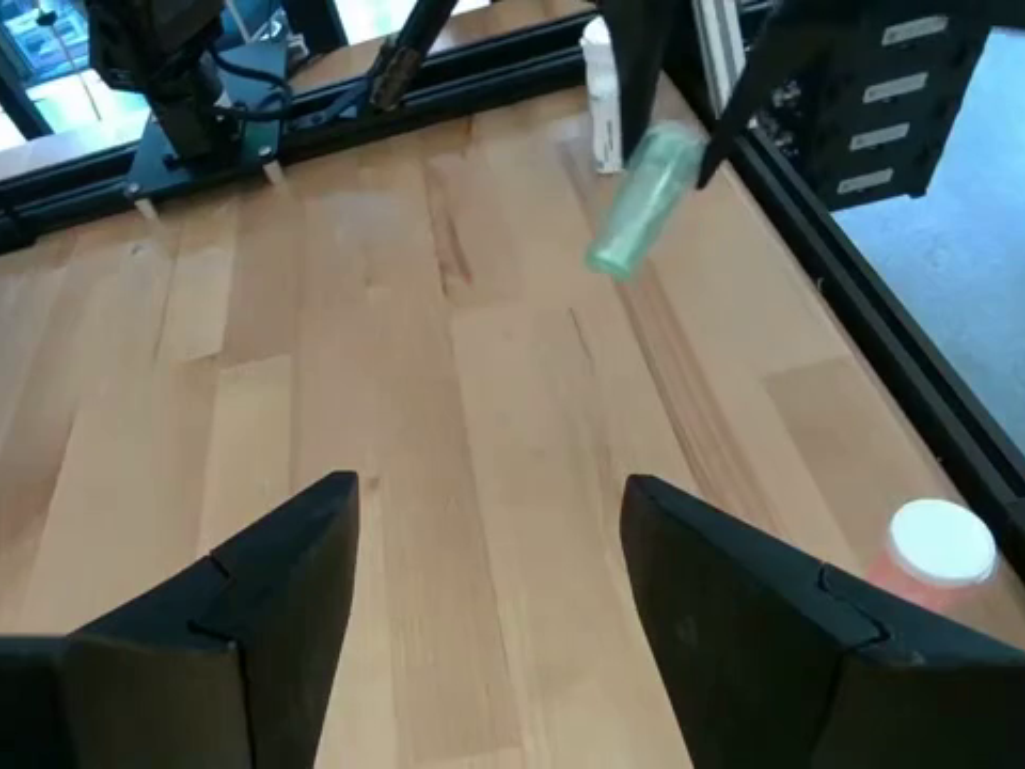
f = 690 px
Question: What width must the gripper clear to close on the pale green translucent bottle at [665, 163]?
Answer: 2.2cm or so.

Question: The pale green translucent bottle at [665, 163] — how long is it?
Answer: 6.3cm end to end.

